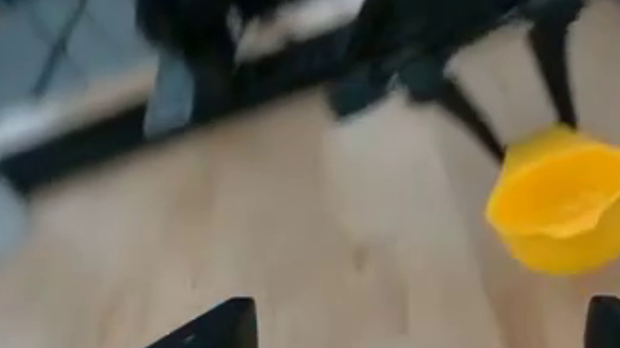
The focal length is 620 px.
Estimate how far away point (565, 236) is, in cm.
28.5
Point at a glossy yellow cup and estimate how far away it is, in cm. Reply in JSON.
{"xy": [563, 210], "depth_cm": 30.0}
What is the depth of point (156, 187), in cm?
55.9
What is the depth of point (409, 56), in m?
0.328
